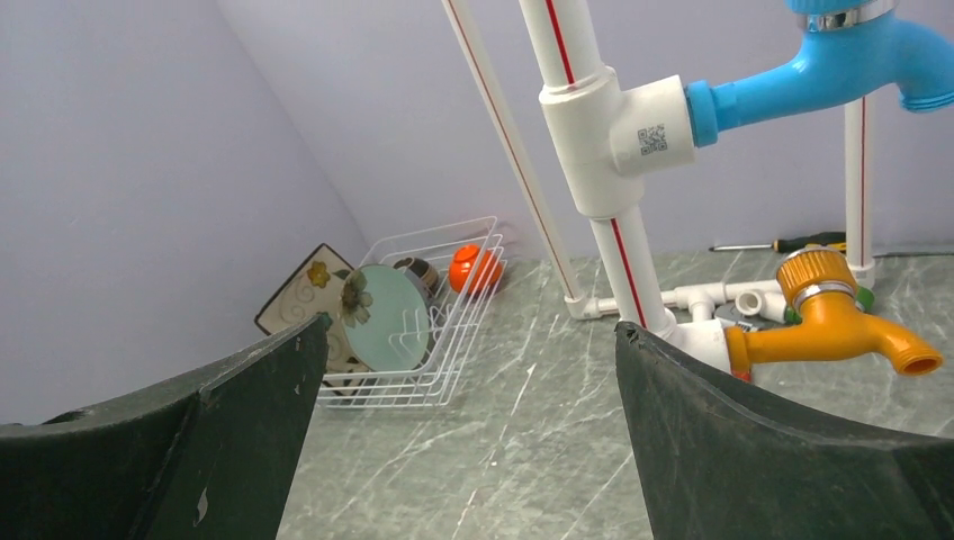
Input: Is the width of the pale green round plate at (383,308) over 0.08 m? Return a boolean.
Output: True
Input: quick one: in the image, would the orange bowl at (488,272) go down or up to get to the dish rack at (422,387)?
Output: down
Input: The dish rack at (422,387) needs to end up where the pale green round plate at (383,308) is; how far left/right, up/down and forward/back should it go by the camera's axes? (Unit: m)
Output: 0.070 left / 0.131 up / 0.019 forward
